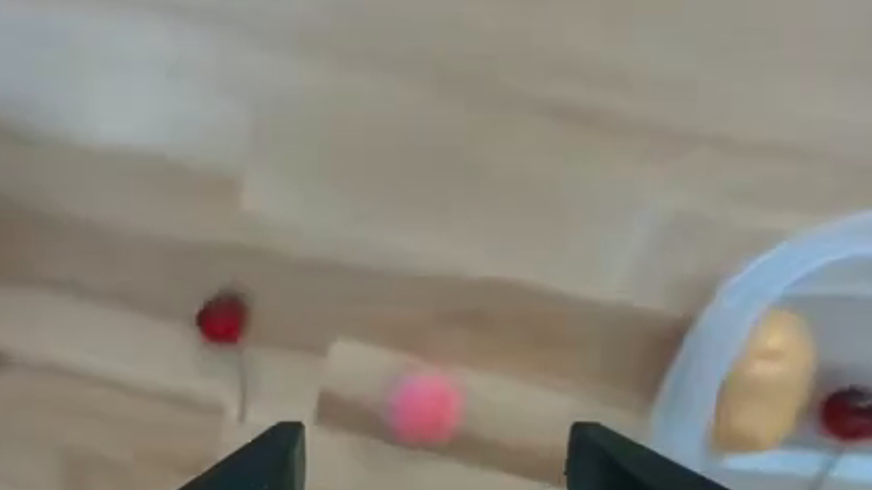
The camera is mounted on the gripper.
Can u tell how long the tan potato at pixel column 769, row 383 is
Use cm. 5.2 cm
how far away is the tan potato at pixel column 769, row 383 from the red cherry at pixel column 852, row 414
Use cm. 5.9 cm
